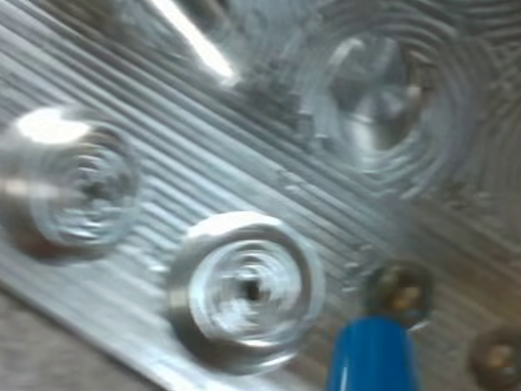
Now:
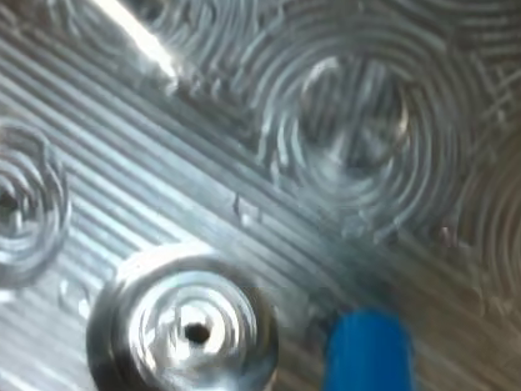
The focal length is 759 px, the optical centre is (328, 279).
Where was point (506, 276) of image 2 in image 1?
[518, 224]
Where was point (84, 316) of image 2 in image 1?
[162, 276]
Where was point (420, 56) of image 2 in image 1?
[433, 40]
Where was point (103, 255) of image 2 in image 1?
[174, 222]
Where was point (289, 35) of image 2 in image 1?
[325, 33]
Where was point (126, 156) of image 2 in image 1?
[191, 140]
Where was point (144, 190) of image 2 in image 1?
[206, 167]
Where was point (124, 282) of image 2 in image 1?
[193, 246]
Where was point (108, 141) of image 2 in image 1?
[175, 128]
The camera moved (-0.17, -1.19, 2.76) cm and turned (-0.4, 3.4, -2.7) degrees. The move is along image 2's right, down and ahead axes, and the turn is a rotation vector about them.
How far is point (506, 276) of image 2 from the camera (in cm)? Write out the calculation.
In image 1: (518, 224)
Lens distortion: small
Without the rotation = (518, 224) rotated by (0.4, -3.4, 2.7) degrees = (473, 227)
Shift in y = 227 - 276 = -49 px
Pixels from centre = 227 - 279 = -52 px
Depth = (focal length * move down - pixels from centre * move ahead) / shift = (759 * (-1.19) - (-52) * 2.76) / (-49) = (-903.21 - (-143.52)) / (-49) = -759.69 / (-49) = 15.5 cm
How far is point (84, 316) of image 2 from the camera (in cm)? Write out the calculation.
In image 1: (162, 276)
Lens distortion: small
Without the rotation = (162, 276) rotated by (0.4, -3.4, 2.7) degrees = (115, 262)
Shift in y = 262 - 316 = -54 px
Pixels from centre = 262 - 279 = -17 px
Depth = (focal length * move down - pixels from centre * move ahead) / shift = (759 * (-1.19) - (-17) * 2.76) / (-54) = (-903.21 - (-46.92)) / (-54) = -856.29 / (-54) = 15.9 cm
